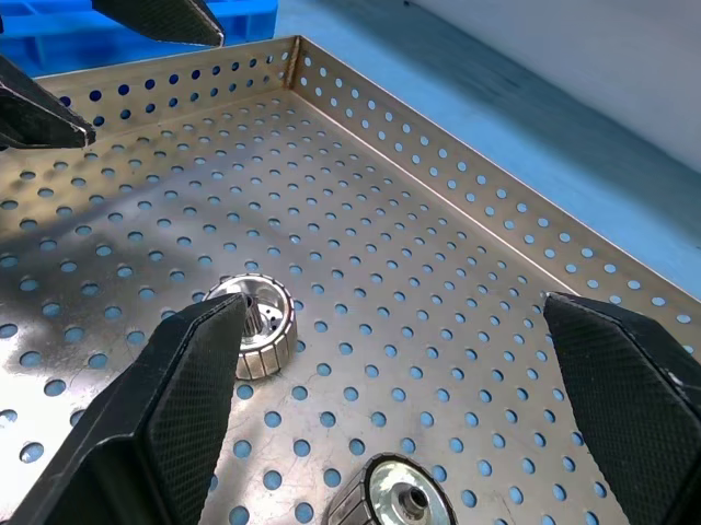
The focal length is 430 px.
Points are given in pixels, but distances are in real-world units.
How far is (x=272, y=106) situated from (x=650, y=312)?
0.264 metres

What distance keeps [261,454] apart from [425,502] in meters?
0.062

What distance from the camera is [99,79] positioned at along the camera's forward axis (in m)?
0.204

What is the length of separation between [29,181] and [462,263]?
226 millimetres

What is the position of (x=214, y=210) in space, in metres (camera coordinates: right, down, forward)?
(-0.069, -0.029, 0.223)

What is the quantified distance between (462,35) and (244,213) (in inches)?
16.12

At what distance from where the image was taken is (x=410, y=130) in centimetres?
28.0

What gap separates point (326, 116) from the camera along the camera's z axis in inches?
11.86

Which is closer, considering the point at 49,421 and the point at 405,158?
the point at 49,421

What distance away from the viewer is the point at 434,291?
22.8 cm

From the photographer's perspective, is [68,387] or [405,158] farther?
[405,158]

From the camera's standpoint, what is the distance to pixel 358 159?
0.282 metres

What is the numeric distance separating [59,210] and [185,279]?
7.0 cm

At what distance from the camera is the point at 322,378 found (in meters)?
0.180

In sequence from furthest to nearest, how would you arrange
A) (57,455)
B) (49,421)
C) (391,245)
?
(391,245)
(49,421)
(57,455)

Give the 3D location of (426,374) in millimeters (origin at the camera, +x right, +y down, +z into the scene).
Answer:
(36, 49, 195)

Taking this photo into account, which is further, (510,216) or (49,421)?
(510,216)

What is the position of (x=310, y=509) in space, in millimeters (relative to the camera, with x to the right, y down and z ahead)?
(-13, 84, 148)

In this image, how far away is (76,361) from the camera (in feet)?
0.523

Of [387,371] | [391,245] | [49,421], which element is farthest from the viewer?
[391,245]

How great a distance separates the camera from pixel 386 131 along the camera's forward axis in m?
0.287

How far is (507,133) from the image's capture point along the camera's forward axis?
365mm

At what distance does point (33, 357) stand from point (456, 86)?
381 mm
